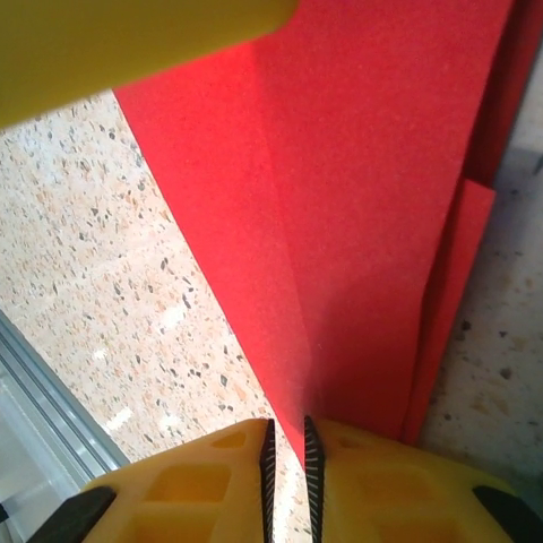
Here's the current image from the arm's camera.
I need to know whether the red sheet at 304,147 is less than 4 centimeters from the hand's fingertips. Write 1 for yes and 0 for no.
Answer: 0
